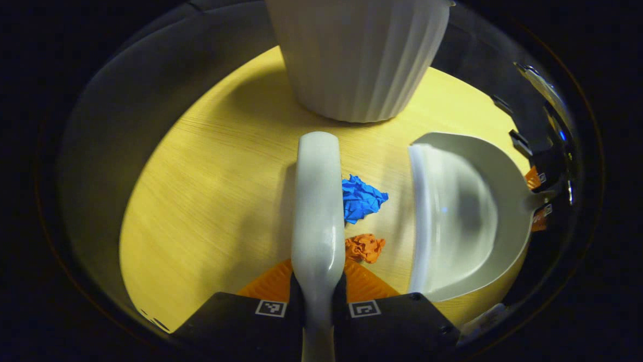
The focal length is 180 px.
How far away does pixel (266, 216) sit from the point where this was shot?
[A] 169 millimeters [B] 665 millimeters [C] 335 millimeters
[A] 169 millimeters

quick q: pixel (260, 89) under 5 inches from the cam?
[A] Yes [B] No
[B] No

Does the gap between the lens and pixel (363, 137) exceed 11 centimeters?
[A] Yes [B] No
[A] Yes

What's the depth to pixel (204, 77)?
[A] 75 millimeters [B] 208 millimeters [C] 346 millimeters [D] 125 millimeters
[B] 208 millimeters

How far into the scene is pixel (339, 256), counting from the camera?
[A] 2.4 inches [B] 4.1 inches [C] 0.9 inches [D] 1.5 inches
[B] 4.1 inches

